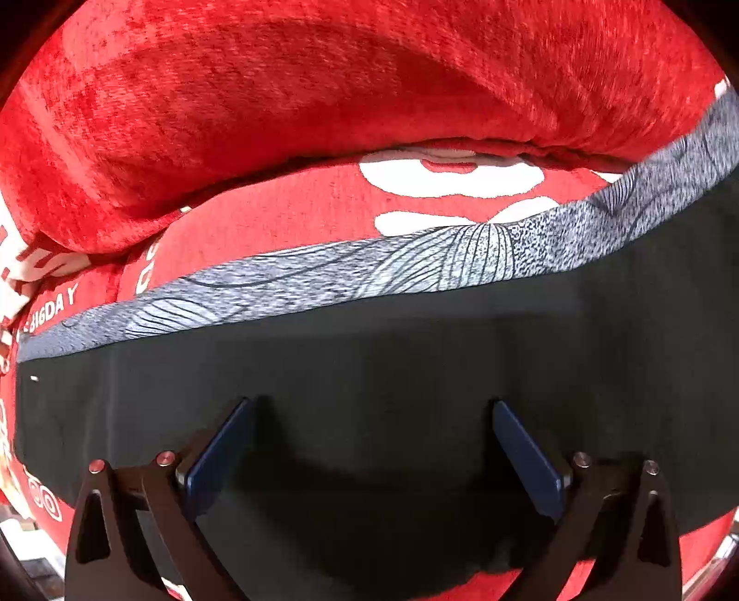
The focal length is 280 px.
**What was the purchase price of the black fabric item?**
Its price cannot be determined from the photo.

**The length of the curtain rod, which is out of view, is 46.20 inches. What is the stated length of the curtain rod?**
46.20 inches

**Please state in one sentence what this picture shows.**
The picture shows a black piece of fabric with a patterned grey band lying on red printed fabric, with two gripper fingers in the foreground.

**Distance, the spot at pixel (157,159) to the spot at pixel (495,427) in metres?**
0.245

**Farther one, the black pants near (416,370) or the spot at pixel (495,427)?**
black pants near (416,370)

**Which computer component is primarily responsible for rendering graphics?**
The graphics processing unit

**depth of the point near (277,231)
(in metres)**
0.164

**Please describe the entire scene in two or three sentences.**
A dark fabric item with a grey, line-patterned band along its upper edge is spread over red material bearing white printing. A plush red surface fills the top of the view. Two dark gripper fingers with blue inner pads reach in from the lower left and lower right.

